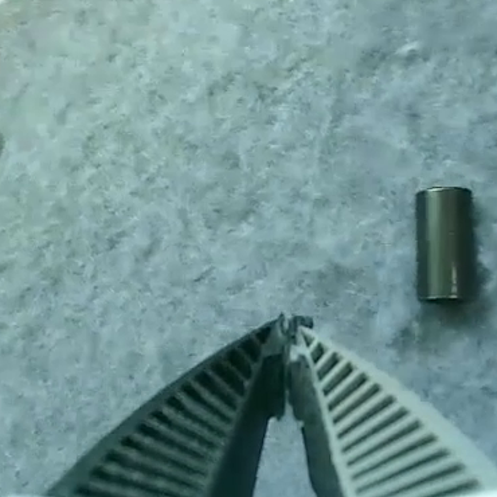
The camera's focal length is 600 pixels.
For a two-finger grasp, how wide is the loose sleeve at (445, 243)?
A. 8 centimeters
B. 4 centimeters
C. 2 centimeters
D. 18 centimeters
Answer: C.
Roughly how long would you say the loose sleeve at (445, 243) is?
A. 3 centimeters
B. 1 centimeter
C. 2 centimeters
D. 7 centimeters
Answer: A.
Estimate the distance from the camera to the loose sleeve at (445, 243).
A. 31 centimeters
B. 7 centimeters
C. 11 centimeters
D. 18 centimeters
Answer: D.
